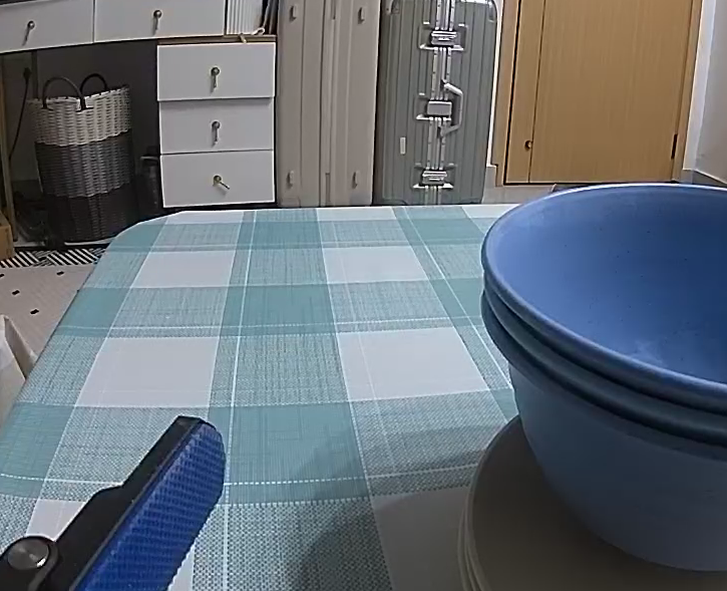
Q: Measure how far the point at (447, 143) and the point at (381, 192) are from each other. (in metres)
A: 0.3 m
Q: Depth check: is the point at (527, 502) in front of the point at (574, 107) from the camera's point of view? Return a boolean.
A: True
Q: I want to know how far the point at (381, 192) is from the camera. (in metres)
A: 2.1 m
